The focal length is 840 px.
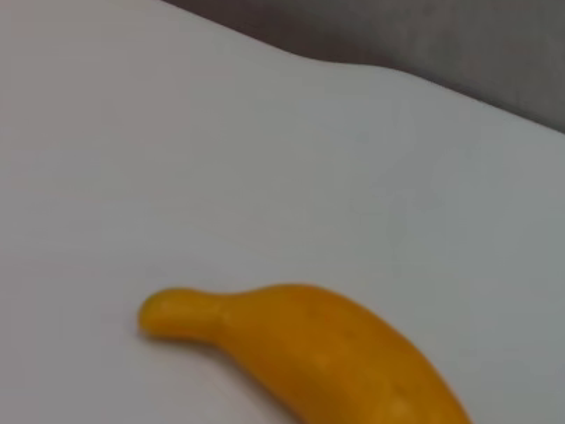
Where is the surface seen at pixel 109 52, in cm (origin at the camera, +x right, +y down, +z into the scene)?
(-7.9, -7.2, 39.2)

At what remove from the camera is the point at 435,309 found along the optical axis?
31.0 cm

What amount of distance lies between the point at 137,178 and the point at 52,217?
1.58 inches

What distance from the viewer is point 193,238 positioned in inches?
12.28

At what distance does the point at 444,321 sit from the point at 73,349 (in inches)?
5.18

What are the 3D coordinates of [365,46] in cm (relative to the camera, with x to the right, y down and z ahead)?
(4.3, -8.5, 44.5)

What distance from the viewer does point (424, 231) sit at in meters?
0.344

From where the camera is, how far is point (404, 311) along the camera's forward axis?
30.6 centimetres

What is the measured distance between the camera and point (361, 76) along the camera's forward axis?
1.393 ft

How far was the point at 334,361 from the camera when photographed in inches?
9.29

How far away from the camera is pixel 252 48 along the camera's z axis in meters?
0.423

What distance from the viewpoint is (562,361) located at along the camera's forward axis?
0.304 meters

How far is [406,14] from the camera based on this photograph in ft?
1.403

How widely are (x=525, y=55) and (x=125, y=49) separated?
0.623 ft

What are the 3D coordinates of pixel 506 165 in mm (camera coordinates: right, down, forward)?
(103, -21, 392)

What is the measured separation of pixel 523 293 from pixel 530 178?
0.259 feet

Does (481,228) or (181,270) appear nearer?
(181,270)

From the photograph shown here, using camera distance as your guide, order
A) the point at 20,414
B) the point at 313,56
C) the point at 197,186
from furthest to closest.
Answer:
1. the point at 313,56
2. the point at 197,186
3. the point at 20,414

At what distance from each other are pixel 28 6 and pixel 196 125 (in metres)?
0.109

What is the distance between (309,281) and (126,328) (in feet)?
0.230

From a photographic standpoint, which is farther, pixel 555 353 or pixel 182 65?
pixel 182 65

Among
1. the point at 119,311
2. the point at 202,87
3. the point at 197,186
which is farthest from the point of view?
the point at 202,87

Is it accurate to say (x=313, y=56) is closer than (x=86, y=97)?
No
